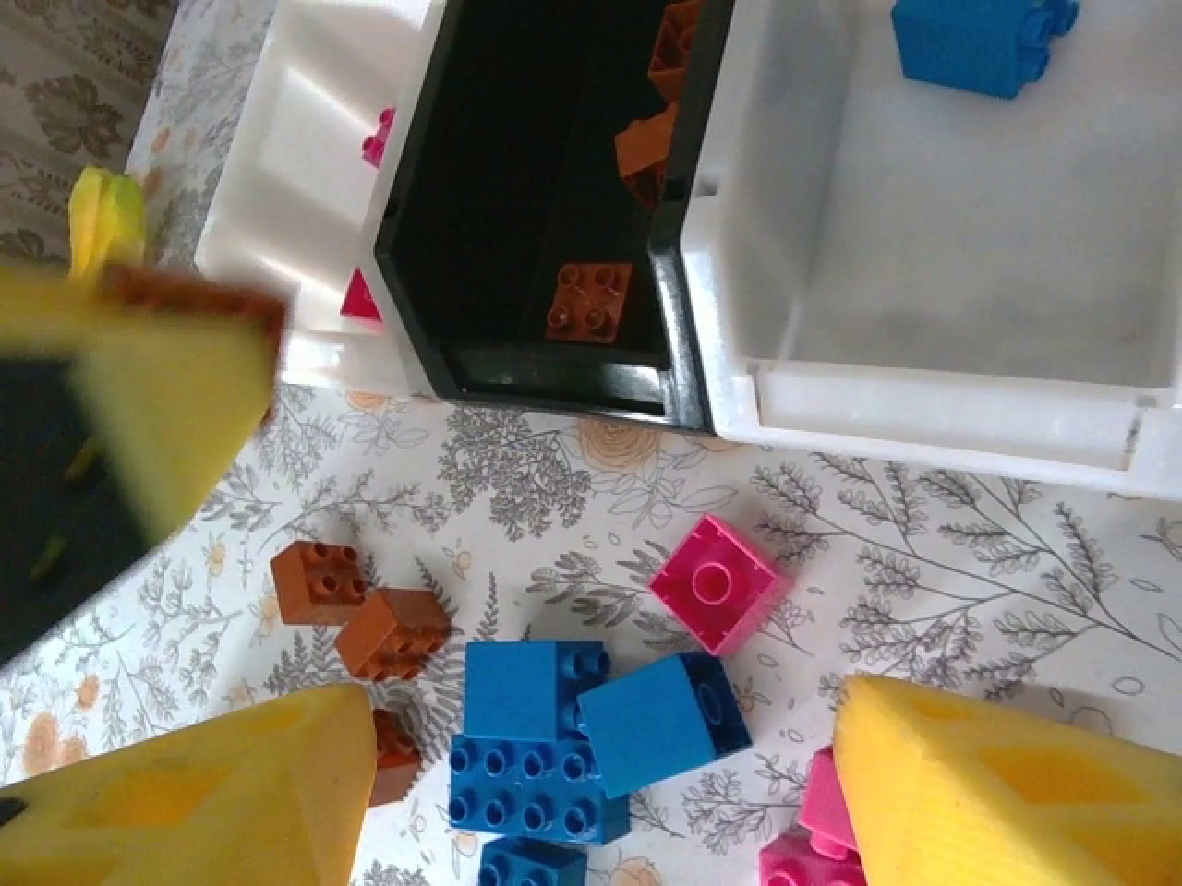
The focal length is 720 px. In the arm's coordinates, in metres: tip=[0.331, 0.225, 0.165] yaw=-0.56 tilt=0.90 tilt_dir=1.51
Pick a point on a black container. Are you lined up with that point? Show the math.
Black container: pixel (506, 192)
Spot straight below the gripper: (858, 693)
Gap right in the picture ≈ -0.105 m
Gap up in the picture ≈ 0.194 m
Picture right, in the arm's axes = (cos(yaw), sin(yaw)) = (cos(-0.56), sin(-0.56)) = (0.847, -0.531)
Picture up, in the arm's axes = (-sin(yaw), cos(yaw)) = (0.531, 0.847)
Move = gap right × picture right + gap up × picture up = -0.105 × (0.847, -0.531) + 0.194 × (0.531, 0.847) = (0.014, 0.220) m
New position = tip + move = (0.331, 0.225) + (0.014, 0.220) = (0.345, 0.445) m
Distance to move = √(0.014² + 0.220²) = 0.220 m
Lined up (within 0.02 m)? 0.220 ≥ 0.02, so no
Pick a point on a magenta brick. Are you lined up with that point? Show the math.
Magenta brick: pixel (721, 586)
Spot straight below the gripper: (858, 693)
Gap right in the picture ≈ -0.032 m
Gap up in the picture ≈ 0.033 m
Picture right, in the arm's axes = (cos(yaw), sin(yaw)) = (cos(-0.56), sin(-0.56)) = (0.847, -0.531)
Picture up, in the arm's axes = (-sin(yaw), cos(yaw)) = (0.531, 0.847)
Move = gap right × picture right + gap up × picture up = -0.032 × (0.847, -0.531) + 0.033 × (0.531, 0.847) = (-0.010, 0.045) m
New position = tip + move = (0.331, 0.225) + (-0.010, 0.045) = (0.321, 0.270) m
Distance to move = √((-0.010)² + 0.045²) = 0.046 m
Lined up (within 0.02 m)? 0.046 ≥ 0.02, so no
